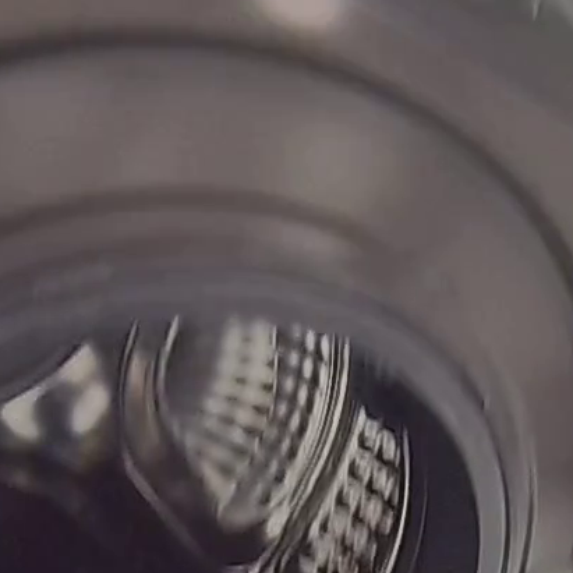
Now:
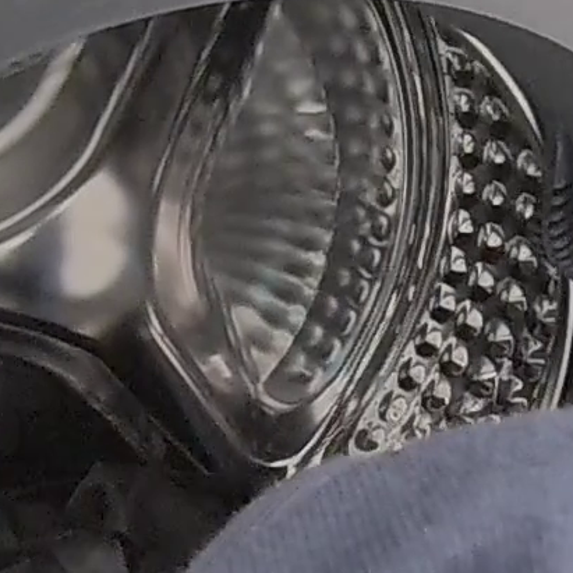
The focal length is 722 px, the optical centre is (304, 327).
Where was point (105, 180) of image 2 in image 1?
[89, 355]
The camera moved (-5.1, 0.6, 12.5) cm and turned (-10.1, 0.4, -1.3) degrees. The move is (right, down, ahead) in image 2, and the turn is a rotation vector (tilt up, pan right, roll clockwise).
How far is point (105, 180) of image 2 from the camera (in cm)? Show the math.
Same point in image 1: (89, 355)
Lens distortion: too large to triangulate
Depth by eye ≈ 37.4 cm
